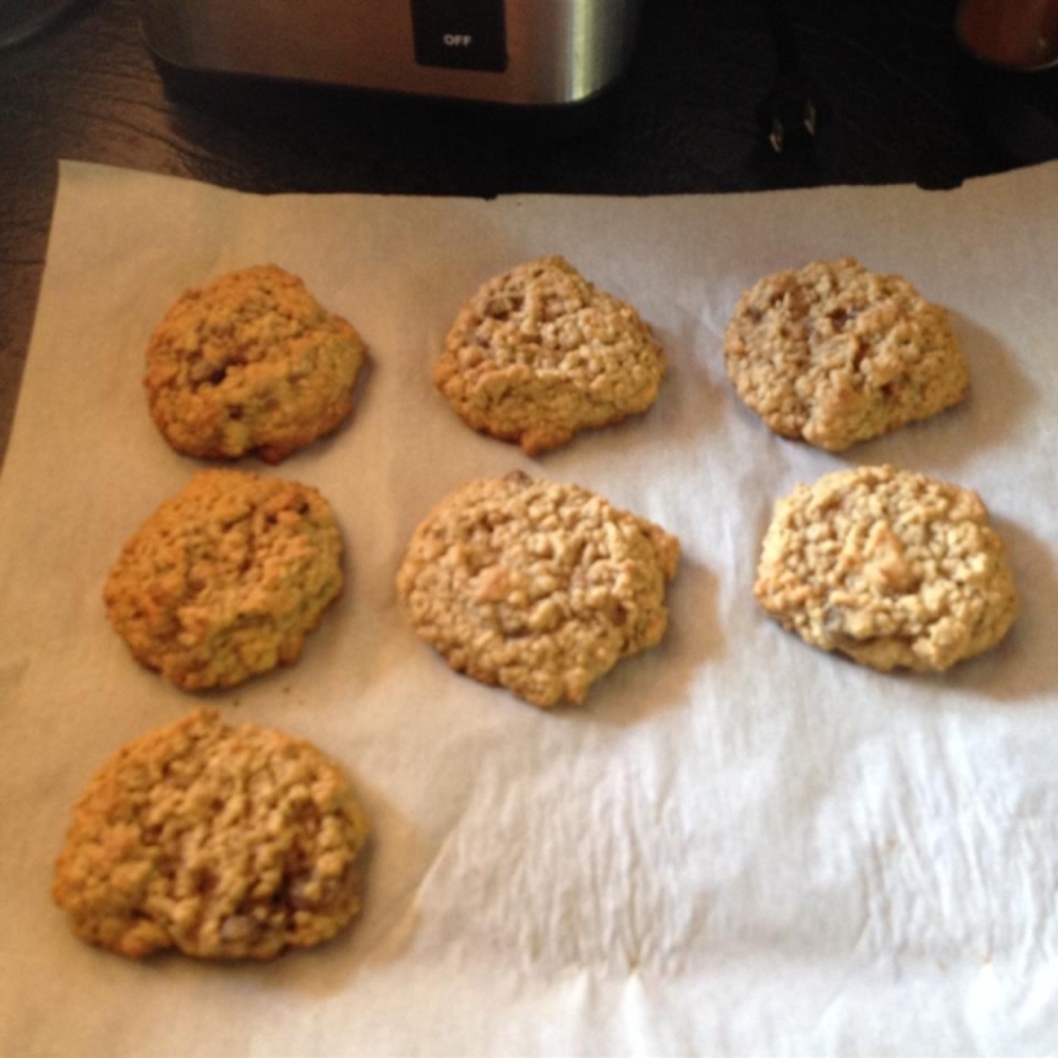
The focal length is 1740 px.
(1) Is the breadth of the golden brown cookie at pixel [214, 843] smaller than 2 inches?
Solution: No.
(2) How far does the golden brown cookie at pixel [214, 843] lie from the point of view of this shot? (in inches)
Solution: 16.2
